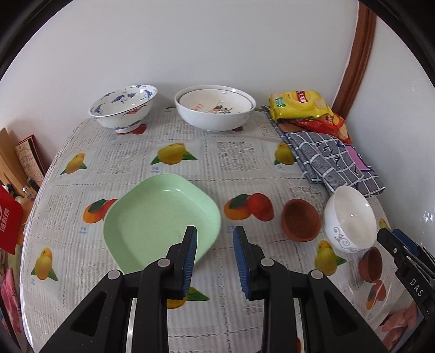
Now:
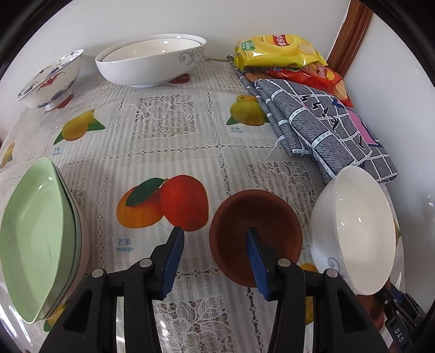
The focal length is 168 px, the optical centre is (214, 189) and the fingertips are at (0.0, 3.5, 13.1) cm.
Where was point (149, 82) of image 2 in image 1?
[218, 129]
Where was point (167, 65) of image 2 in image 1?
[234, 121]
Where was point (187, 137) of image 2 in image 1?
[255, 172]
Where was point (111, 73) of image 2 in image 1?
[191, 119]
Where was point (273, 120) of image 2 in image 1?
[299, 161]
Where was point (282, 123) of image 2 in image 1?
[305, 163]
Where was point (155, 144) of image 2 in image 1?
[237, 174]
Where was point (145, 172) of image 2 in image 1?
[237, 190]
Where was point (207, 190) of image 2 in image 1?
[271, 201]
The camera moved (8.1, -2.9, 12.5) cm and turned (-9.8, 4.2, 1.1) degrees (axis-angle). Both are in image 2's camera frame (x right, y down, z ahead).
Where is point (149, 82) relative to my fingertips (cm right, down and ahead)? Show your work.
Match in image 1: (218, 129)
Lens distortion: too large to triangulate
Depth ≈ 19.5 cm
Right of the camera ≈ -9.6 cm
Down from the camera ≈ -15.5 cm
Offset = (right, down, depth) - fingertips = (-9.6, -15.5, 19.5) - (0.0, 3.5, 13.1) = (-9.6, -19.0, 6.4) cm
Between the fingers? no
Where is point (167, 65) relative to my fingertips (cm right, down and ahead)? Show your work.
Match in image 1: (234, 121)
Lens distortion: too large to triangulate
Depth ≈ 17.2 cm
Right of the camera ≈ -6.4 cm
Down from the camera ≈ -16.4 cm
Offset = (right, down, depth) - fingertips = (-6.4, -16.4, 17.2) - (0.0, 3.5, 13.1) = (-6.4, -19.9, 4.1) cm
Between the fingers? no
